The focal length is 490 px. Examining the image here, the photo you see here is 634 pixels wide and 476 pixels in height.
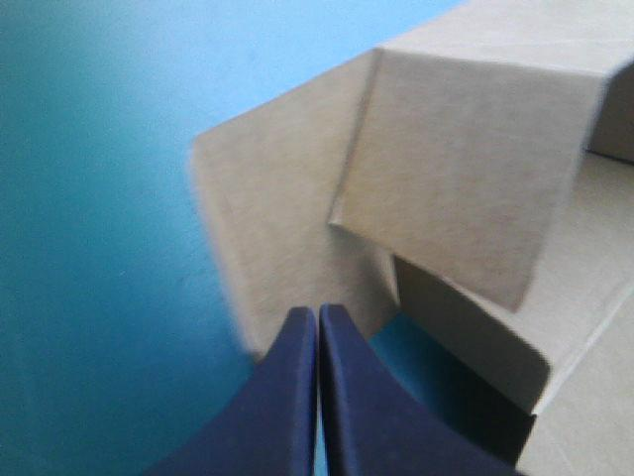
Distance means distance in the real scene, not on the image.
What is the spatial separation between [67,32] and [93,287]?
23.2cm

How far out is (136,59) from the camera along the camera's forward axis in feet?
1.444

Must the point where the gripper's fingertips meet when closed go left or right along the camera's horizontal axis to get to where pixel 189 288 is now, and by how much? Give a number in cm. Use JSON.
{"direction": "left", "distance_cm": 9.9}

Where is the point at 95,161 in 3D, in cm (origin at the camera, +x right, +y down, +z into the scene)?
(-18.0, -4.3, 40.8)

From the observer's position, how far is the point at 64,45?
0.436 m

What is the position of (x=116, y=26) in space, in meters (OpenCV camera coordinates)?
(-0.178, -0.170, 0.447)

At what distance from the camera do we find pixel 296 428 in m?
0.069

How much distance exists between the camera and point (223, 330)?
1.248 feet

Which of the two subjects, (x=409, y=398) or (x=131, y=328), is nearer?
(x=409, y=398)

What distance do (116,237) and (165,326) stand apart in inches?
3.23

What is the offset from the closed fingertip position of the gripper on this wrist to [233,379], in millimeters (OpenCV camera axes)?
(-62, 94, 251)

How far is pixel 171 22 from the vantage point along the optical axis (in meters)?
0.453

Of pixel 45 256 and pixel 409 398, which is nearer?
pixel 409 398

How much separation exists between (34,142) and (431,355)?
0.368m

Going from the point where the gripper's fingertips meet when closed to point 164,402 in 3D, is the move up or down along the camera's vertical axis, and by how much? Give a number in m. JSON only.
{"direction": "down", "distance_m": 0.106}

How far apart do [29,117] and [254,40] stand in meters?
0.204

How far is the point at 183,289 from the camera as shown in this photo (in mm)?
386

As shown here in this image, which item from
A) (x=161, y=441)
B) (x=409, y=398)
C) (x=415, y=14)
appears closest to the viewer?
(x=409, y=398)

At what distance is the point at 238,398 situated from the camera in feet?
0.258

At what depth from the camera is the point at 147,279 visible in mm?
385

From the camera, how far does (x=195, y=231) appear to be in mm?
401

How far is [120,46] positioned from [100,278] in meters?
0.209

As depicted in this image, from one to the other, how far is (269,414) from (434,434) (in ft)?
0.077

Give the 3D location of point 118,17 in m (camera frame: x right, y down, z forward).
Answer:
(-0.177, -0.178, 0.449)

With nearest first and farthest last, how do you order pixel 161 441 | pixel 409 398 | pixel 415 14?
pixel 409 398 < pixel 161 441 < pixel 415 14

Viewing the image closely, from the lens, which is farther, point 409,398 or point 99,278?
point 99,278

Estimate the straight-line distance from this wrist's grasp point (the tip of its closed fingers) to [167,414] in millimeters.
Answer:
284
